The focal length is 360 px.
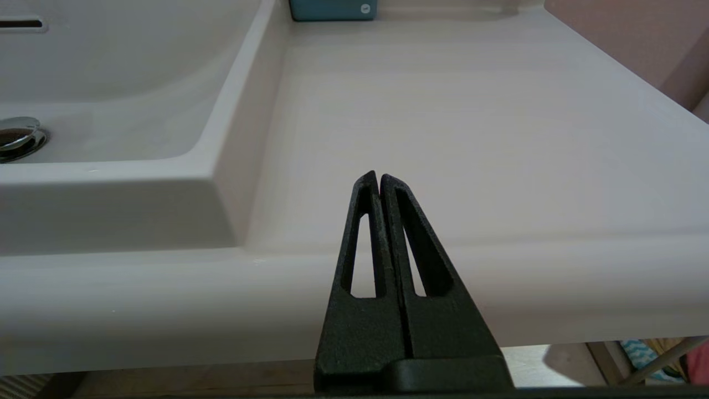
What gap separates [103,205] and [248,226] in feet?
0.248

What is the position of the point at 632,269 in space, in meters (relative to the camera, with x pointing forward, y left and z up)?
(0.197, -0.154, -0.038)

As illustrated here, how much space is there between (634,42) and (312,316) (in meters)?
0.713

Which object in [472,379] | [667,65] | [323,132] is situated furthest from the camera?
[667,65]

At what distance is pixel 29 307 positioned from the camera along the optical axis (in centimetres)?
18.1

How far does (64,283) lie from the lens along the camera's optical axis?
0.185m

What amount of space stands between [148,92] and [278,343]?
1.257 ft

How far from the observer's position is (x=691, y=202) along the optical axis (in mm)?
238

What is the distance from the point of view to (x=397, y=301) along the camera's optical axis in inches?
3.12

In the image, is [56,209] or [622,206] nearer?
[56,209]

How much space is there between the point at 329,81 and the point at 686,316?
328 mm

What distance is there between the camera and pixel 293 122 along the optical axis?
0.308 metres

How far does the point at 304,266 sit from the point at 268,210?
0.196ft

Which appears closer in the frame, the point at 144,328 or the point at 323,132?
the point at 144,328

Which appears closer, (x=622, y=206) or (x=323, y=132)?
(x=622, y=206)

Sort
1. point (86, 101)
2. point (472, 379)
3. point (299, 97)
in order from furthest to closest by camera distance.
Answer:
point (86, 101), point (299, 97), point (472, 379)

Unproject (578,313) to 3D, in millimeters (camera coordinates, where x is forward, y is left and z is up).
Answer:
(201, -126, -64)

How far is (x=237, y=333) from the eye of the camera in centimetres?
19.1

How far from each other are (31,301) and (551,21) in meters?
0.598

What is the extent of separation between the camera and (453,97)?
13.18 inches

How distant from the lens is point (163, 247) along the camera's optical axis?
0.202m

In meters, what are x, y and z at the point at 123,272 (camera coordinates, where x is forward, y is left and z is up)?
(0.190, 0.125, -0.039)

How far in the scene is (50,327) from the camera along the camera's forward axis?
0.600ft
